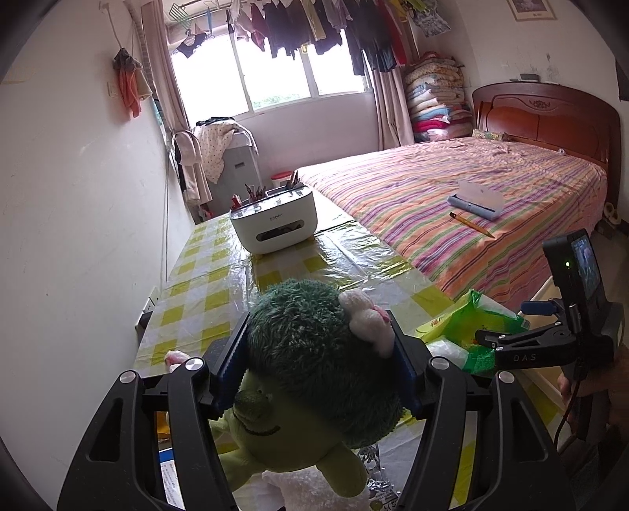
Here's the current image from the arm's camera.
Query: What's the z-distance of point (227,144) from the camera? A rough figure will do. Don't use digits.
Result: One hundred eighty-five centimetres
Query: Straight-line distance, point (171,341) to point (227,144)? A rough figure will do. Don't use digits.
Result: One hundred ninety-three centimetres
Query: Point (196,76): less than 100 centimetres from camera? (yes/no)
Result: No
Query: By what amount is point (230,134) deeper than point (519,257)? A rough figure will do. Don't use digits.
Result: One hundred forty centimetres
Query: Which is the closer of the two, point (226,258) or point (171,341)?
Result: Point (171,341)
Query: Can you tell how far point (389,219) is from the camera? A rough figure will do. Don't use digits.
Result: Sixty-one centimetres
